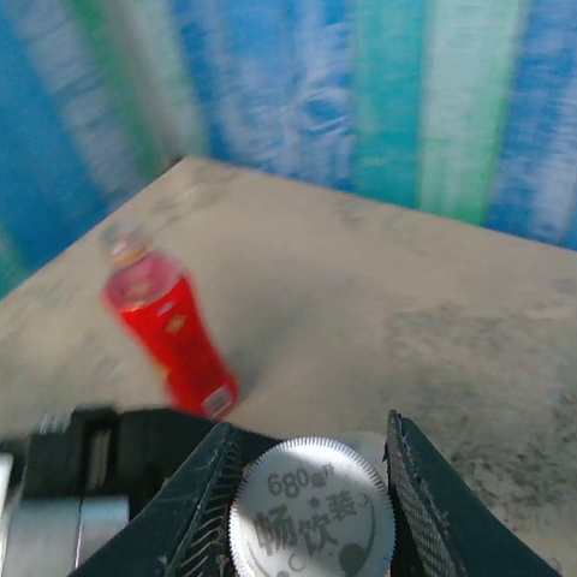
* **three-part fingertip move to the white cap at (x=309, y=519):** 0.1 cm to the left, then 0.0 cm down, then 1.6 cm back
